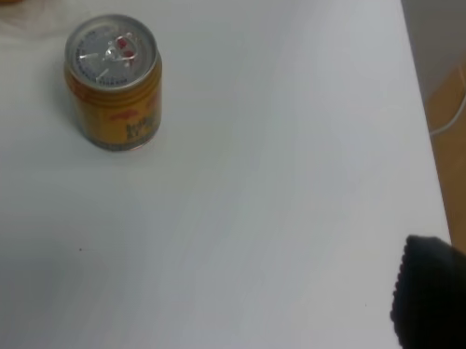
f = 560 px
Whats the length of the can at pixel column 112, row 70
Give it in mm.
Around 100 millimeters

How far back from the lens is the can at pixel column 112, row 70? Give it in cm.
Around 35.8 centimeters

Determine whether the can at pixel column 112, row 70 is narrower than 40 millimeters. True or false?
False

